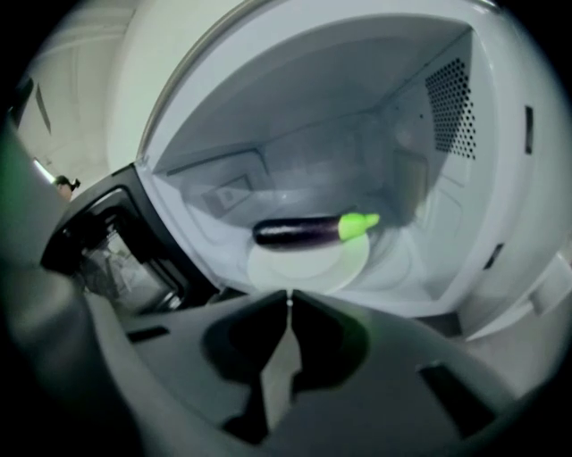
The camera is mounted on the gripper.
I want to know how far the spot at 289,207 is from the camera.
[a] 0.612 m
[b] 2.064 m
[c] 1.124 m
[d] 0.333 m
d

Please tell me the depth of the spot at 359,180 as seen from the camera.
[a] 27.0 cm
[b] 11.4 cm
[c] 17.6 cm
a

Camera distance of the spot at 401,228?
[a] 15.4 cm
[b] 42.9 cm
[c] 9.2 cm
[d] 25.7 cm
a

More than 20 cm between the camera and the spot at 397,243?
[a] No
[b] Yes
a

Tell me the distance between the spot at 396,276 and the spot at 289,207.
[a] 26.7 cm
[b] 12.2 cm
a

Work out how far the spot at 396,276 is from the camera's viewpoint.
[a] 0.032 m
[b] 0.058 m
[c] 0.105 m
c

